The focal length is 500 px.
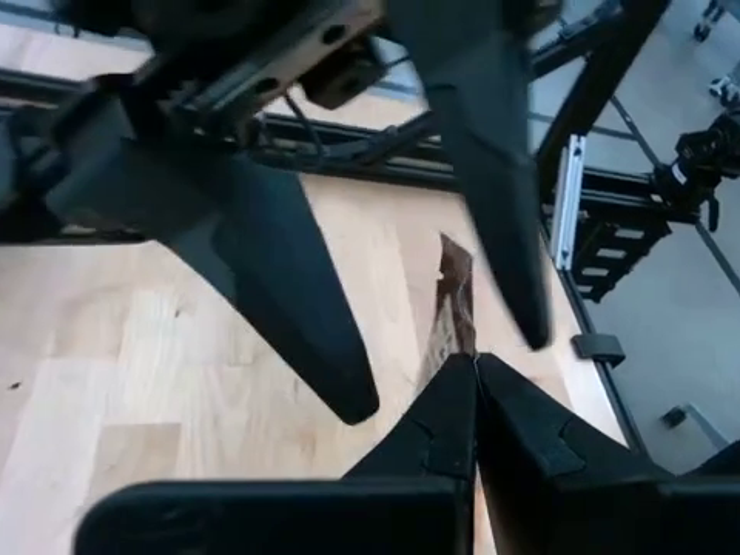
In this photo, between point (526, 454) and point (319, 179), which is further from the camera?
point (319, 179)

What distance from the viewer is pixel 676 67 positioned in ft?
11.354

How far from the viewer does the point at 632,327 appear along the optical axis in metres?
1.716

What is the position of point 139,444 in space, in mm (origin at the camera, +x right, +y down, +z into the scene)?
(-152, 112, 346)

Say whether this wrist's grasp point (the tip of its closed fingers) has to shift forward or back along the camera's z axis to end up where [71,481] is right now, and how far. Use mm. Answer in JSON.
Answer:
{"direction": "forward", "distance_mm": 216}

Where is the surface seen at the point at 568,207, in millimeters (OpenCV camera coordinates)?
(228, -81, 555)

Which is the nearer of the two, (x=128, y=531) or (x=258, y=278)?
(x=128, y=531)

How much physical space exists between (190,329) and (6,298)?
0.421ft

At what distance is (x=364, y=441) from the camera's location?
0.379 metres

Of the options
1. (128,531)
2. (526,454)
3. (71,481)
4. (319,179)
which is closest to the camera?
(128,531)

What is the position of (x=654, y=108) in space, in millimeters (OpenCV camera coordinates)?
(1748, -1041, 2910)

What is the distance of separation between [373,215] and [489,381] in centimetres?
46.1

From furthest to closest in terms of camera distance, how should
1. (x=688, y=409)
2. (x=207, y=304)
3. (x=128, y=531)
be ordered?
(x=688, y=409), (x=207, y=304), (x=128, y=531)

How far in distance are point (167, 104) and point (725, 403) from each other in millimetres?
1980

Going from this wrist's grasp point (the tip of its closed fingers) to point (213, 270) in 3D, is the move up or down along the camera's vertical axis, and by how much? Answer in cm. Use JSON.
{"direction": "up", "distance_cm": 2.2}

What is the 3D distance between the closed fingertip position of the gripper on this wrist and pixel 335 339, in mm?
32

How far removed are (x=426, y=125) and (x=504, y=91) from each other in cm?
45.9

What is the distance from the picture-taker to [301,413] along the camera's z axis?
38.2 centimetres

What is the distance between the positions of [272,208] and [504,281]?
0.066 m

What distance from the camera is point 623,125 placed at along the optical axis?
8.901ft

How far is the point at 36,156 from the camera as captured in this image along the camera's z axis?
0.396 feet

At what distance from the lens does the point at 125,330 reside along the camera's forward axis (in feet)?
1.299

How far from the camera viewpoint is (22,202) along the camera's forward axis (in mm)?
123

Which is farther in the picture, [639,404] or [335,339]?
[639,404]

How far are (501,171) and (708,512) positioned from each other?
67 millimetres

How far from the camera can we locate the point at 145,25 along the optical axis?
0.110 m

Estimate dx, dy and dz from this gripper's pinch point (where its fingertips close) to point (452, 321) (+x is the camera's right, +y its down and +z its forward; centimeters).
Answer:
(-0.1, -1.0, 1.1)
